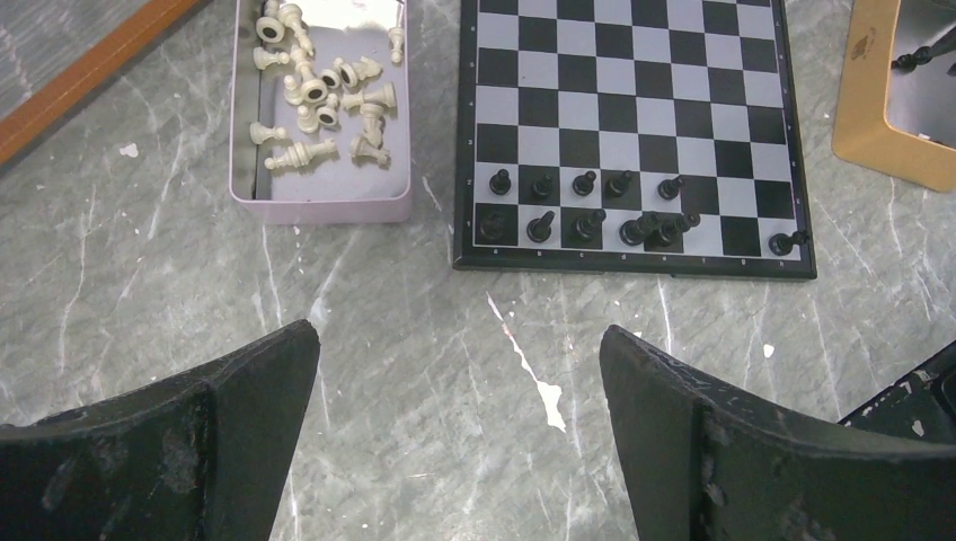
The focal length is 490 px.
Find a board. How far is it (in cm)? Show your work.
Location: (612, 87)
Edges: (458, 133), (800, 140)
Size in the image = √((800 - 458)² + (140 - 133)²) = 342 px
Real size ≈ 27.9 cm
Depth = focal length × real size / size in the image = 490 × 27.9 / 342 = 40.0 cm
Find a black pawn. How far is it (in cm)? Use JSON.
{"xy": [539, 225], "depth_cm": 34.3}
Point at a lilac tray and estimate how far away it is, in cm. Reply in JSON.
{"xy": [363, 202], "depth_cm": 31.6}
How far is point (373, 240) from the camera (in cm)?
35.9
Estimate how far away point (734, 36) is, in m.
0.406
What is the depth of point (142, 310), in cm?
33.3
